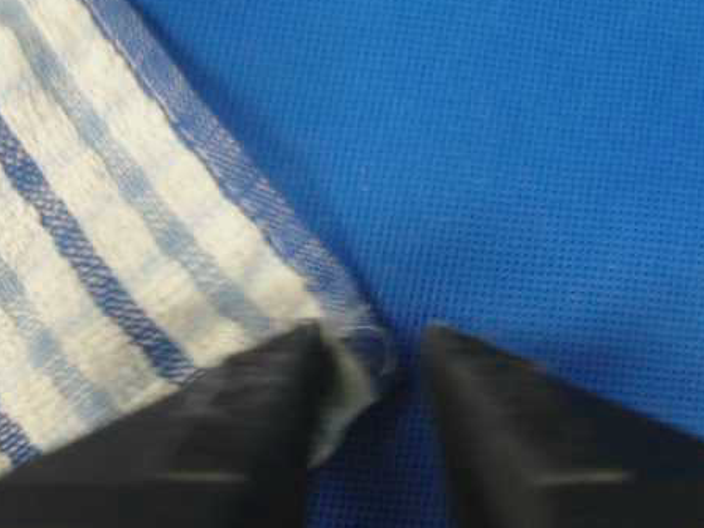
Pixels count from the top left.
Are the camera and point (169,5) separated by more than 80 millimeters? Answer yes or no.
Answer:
yes
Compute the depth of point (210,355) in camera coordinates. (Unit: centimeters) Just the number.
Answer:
16
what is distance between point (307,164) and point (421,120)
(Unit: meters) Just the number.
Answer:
0.02
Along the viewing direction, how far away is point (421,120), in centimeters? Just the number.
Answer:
18
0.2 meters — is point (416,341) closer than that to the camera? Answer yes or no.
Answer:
yes
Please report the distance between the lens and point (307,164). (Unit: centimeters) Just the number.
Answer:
18
